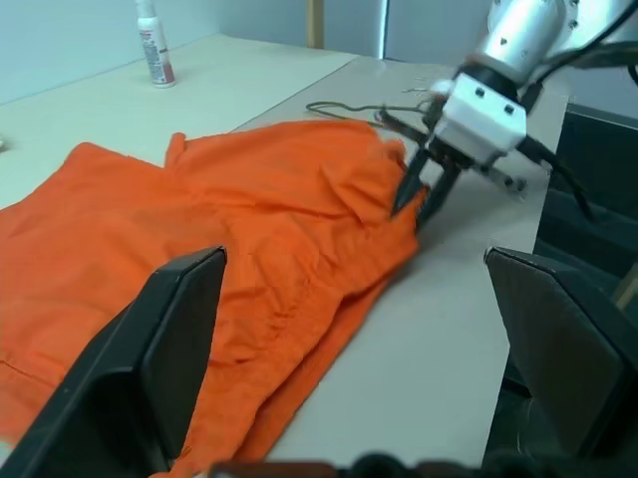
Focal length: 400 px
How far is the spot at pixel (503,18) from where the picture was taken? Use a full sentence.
The camera sees the spot at pixel (503,18) at a depth of 0.283 m.
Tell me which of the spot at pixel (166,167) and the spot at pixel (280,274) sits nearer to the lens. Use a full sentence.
Between the spot at pixel (280,274) and the spot at pixel (166,167), the nearer to the camera turns out to be the spot at pixel (280,274).
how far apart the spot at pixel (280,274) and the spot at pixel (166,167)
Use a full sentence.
Measured point to point, the spot at pixel (280,274) and the spot at pixel (166,167) are 0.211 m apart.
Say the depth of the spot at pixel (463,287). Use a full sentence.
Relative to the camera, the spot at pixel (463,287) sits at a depth of 0.288 m.
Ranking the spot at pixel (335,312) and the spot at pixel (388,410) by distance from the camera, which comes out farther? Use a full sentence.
Of the spot at pixel (335,312) and the spot at pixel (388,410), the more remote from the camera is the spot at pixel (335,312).
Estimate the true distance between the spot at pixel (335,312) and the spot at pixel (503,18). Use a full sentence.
In the real scene, the spot at pixel (335,312) and the spot at pixel (503,18) are separated by 0.243 m, point to point.
